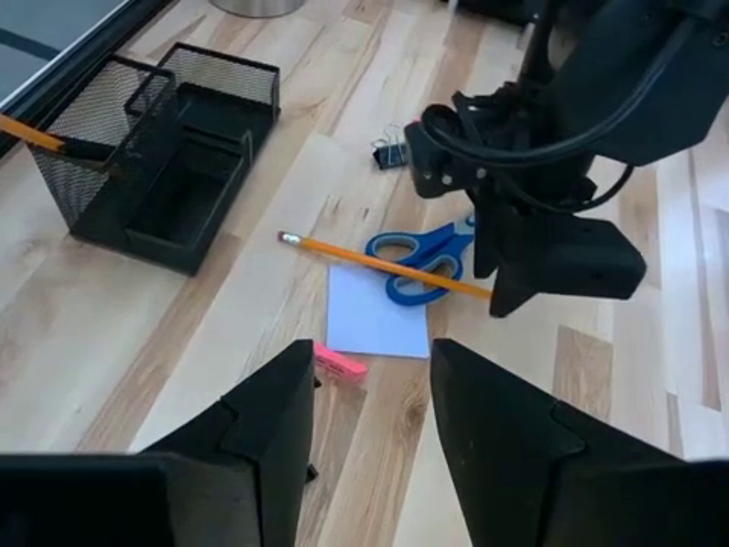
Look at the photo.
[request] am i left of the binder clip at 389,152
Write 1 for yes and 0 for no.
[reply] 1
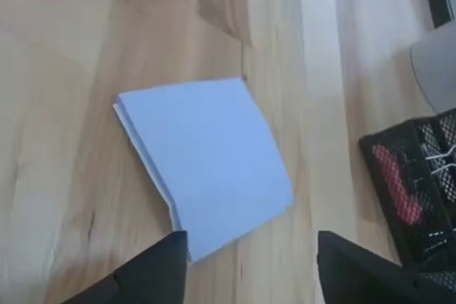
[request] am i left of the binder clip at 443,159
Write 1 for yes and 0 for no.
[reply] 1
